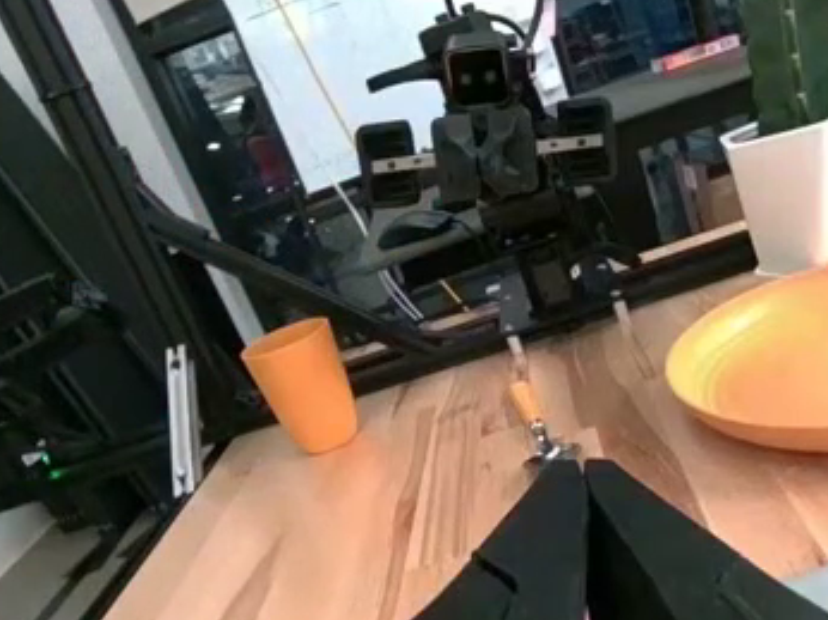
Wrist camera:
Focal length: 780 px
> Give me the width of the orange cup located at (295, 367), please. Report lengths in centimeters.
6.9
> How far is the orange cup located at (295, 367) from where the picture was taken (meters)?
0.649
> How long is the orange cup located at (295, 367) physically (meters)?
0.117
